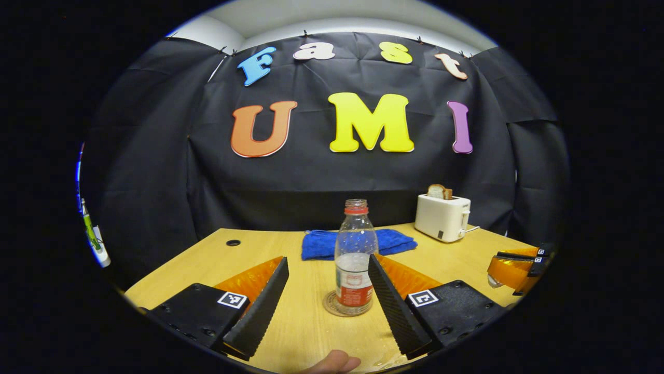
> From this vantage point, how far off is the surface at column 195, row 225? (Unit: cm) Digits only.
54.4
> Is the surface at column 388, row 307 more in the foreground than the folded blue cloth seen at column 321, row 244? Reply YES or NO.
YES.
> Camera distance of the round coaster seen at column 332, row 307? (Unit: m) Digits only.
0.200
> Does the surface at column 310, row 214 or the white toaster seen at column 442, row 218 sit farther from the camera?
surface at column 310, row 214
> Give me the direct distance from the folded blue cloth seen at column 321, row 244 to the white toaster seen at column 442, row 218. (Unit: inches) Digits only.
14.8
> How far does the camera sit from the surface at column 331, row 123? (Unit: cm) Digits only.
55.7
